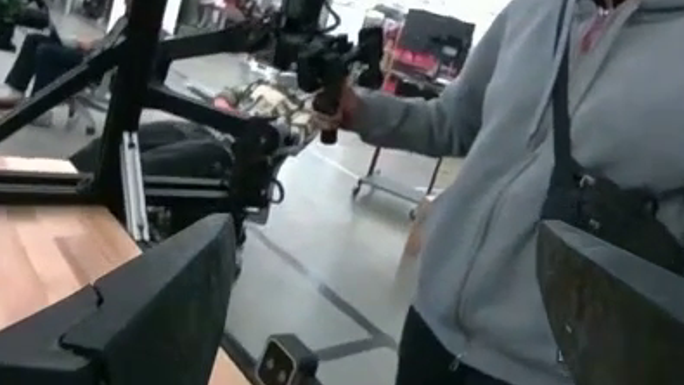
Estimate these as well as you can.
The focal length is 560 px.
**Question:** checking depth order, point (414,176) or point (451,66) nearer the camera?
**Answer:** Point (451,66).

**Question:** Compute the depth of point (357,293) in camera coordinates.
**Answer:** 10 feet.

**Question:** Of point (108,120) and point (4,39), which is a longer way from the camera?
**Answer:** Point (4,39).

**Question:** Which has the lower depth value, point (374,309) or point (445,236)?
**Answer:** Point (445,236).

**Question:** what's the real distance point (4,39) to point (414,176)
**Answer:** 13 feet.

